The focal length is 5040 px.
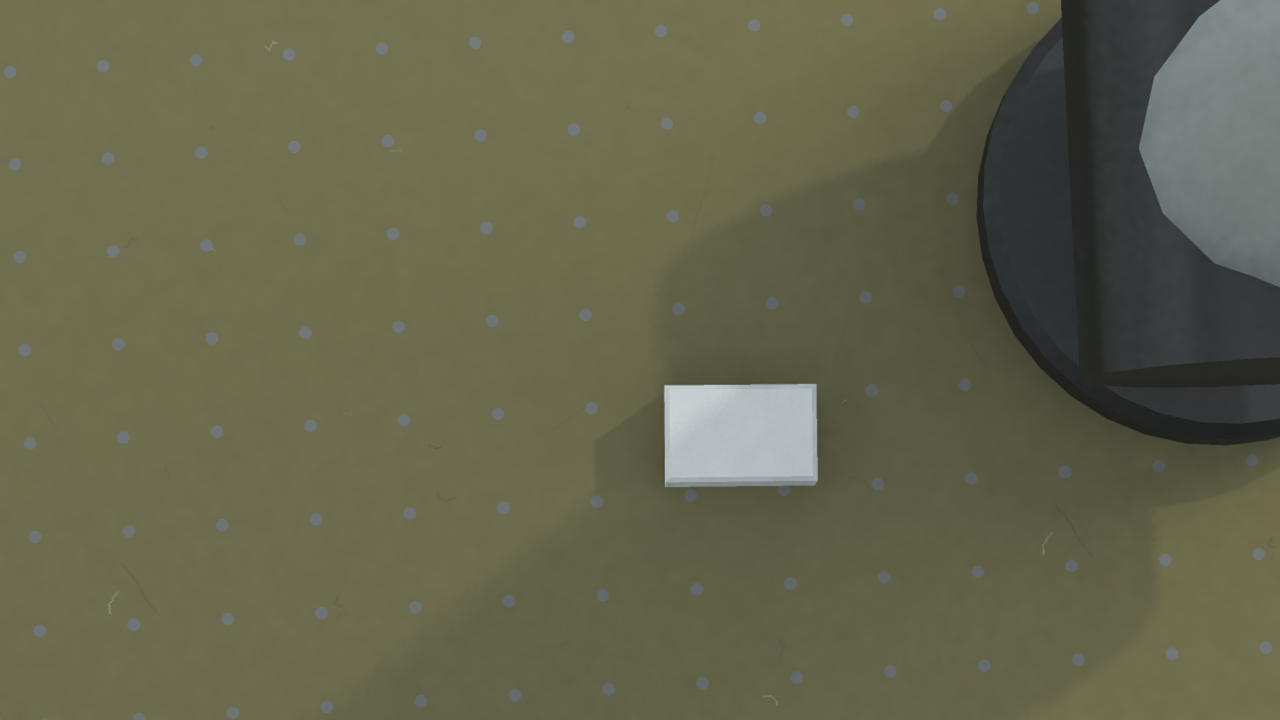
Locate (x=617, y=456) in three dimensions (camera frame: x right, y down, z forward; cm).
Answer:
(-0.6, 2.7, 139.4)

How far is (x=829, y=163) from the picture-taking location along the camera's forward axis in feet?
4.59

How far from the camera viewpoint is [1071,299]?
1.36 metres

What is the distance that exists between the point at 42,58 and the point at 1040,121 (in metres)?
0.28

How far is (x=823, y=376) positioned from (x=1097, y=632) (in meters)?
0.10

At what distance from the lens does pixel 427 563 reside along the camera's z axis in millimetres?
1392

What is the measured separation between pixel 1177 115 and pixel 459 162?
10.74 inches

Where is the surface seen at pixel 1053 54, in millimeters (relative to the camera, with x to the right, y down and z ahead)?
(112, -83, 1367)

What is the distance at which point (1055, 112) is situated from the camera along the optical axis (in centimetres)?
136.6

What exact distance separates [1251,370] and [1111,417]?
12.0 centimetres

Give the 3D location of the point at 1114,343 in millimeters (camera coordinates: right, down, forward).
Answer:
(118, -4, 1248)

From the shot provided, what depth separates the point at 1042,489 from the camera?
54.85 inches

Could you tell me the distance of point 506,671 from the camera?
138.9 centimetres

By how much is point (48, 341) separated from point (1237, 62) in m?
0.41

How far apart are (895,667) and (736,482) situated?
70 millimetres

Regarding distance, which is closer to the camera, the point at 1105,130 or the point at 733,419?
the point at 1105,130

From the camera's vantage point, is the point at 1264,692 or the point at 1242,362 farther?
the point at 1264,692

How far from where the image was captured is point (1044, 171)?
1.36 metres

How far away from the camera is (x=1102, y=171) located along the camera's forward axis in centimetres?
125.2

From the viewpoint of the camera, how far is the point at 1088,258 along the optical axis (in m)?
1.26
